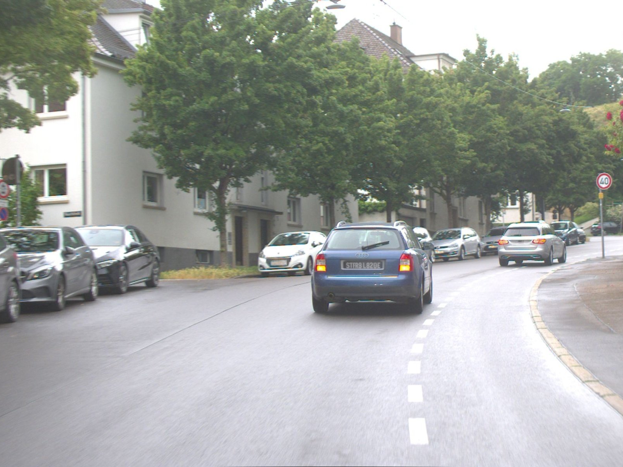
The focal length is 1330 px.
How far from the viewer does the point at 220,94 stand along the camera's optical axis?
41.8m

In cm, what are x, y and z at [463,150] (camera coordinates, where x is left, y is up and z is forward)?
(-700, 382, 6148)

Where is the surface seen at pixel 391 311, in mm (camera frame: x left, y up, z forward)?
(-1246, -1218, 20840)

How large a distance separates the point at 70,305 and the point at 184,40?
2240cm

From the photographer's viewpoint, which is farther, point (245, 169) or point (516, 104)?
point (516, 104)

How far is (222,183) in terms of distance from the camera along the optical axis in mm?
44665

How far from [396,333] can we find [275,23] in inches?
1086

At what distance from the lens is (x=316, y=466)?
7975 millimetres

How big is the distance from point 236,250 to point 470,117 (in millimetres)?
25069

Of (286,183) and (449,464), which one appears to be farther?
(286,183)

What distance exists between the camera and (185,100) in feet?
136

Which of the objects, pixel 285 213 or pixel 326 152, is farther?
pixel 285 213

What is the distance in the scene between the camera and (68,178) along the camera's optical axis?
49001mm

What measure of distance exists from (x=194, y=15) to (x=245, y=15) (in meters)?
1.83

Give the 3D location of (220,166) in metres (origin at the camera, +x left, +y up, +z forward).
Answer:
(2.86, 2.10, 42.30)

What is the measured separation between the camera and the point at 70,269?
2230cm

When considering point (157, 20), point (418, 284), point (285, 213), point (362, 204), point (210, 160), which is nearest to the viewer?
point (418, 284)

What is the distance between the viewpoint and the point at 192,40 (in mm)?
43284

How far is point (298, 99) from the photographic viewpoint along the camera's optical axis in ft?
139

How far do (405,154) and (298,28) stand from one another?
550 inches

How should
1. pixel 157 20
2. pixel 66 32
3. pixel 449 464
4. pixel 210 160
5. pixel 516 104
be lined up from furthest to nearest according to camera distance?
pixel 516 104 > pixel 157 20 > pixel 210 160 > pixel 66 32 > pixel 449 464

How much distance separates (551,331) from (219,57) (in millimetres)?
25772

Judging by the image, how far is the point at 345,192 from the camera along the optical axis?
52.4m
